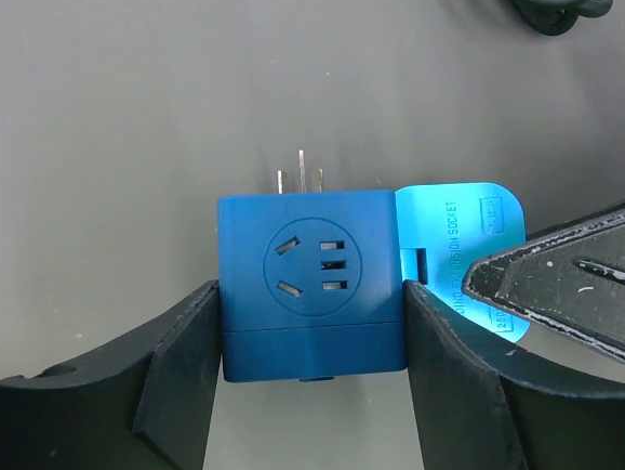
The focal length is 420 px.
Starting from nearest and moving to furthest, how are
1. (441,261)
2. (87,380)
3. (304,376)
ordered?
1. (87,380)
2. (304,376)
3. (441,261)

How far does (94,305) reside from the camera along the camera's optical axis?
18.4 centimetres

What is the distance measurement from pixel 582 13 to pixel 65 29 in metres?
0.24

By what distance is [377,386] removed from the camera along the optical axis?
7.19 inches

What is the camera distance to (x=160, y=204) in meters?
0.19

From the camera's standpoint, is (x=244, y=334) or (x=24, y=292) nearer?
(x=244, y=334)

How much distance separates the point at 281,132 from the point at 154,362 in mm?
142

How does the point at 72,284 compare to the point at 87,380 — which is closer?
the point at 87,380

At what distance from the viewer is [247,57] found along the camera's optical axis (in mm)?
209

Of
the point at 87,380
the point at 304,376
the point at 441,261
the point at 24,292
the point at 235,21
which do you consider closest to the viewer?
the point at 87,380

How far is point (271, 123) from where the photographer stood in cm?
20.3

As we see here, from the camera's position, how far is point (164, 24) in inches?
8.31

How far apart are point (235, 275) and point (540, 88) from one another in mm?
183

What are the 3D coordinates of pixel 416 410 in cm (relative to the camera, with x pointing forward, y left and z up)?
(12.4, -3.1, -5.2)

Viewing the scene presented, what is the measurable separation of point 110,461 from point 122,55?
19.7cm

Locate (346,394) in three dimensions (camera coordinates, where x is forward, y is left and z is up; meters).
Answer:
(0.181, -0.015, -0.069)

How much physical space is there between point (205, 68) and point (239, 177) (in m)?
0.06

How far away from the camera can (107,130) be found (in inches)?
7.85

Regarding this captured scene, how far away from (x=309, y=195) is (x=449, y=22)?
145 mm

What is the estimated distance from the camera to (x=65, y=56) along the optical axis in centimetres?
20.6

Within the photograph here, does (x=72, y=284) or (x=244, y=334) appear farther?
(x=72, y=284)

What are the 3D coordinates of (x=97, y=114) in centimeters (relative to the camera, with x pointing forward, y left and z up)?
(20.1, 10.3, 5.8)

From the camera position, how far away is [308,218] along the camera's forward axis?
13.5 centimetres
